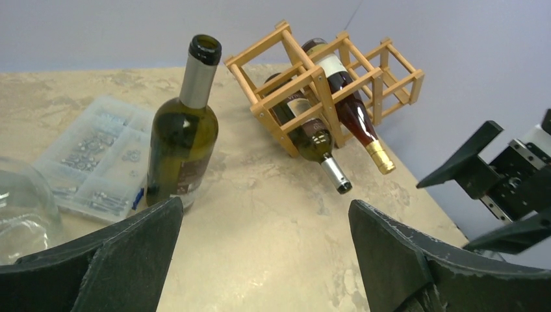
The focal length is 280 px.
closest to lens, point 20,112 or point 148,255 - Point 148,255.
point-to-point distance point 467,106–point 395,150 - 23.1 cm.
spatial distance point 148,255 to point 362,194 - 59.4 cm.
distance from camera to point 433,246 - 8.4 cm.
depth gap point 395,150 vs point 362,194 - 21.4 cm.
